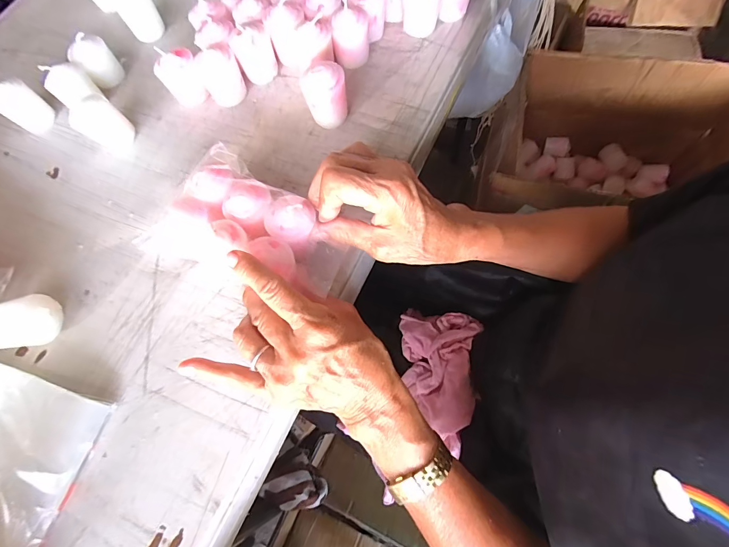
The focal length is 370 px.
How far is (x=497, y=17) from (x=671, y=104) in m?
0.412

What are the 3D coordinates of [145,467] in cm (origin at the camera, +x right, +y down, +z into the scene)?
(-15.2, 13.5, 25.8)

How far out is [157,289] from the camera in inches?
12.18

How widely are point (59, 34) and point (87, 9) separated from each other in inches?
1.80

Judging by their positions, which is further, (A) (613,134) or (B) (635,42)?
(B) (635,42)

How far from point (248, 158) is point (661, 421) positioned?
1.126 ft

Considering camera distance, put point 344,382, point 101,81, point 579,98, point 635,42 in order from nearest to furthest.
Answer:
point 344,382 → point 101,81 → point 579,98 → point 635,42

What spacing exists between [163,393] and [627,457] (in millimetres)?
288

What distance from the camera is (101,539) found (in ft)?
0.798

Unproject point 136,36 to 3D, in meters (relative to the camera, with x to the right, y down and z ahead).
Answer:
(-0.263, -0.272, 0.426)

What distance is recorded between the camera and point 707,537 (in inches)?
5.12

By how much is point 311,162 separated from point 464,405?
275 millimetres

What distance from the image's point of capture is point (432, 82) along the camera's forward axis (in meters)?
0.361

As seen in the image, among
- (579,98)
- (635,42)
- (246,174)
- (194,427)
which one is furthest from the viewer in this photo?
(635,42)

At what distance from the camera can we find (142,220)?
336 mm

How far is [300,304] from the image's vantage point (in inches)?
9.01

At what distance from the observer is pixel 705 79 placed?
569mm

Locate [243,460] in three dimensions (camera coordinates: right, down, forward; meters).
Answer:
(-0.084, 0.130, 0.257)

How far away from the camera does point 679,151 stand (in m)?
0.700

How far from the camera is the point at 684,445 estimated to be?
0.131 metres

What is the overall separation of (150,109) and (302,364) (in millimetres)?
336

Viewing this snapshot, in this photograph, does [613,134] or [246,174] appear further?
[613,134]

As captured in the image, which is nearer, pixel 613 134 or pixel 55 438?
pixel 55 438
